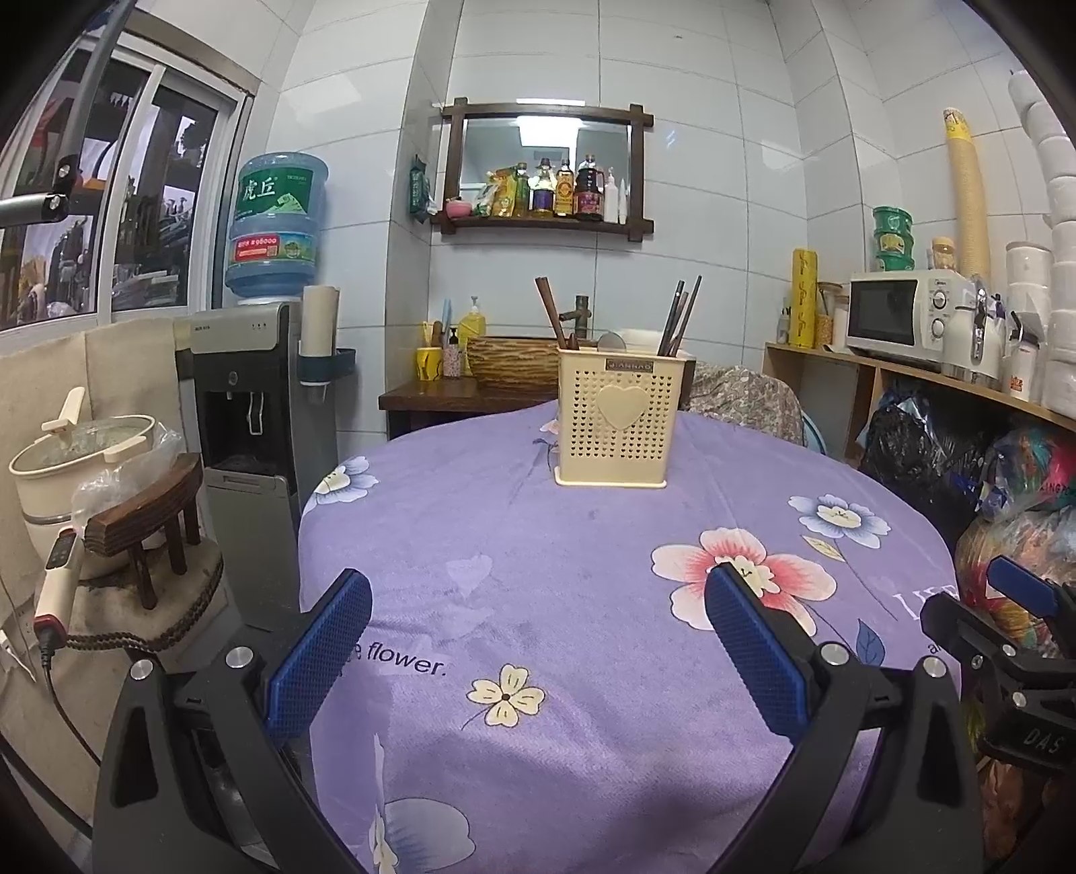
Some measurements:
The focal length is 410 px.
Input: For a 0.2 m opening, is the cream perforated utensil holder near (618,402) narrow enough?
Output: Yes
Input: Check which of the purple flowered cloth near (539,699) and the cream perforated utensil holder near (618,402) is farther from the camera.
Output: The cream perforated utensil holder
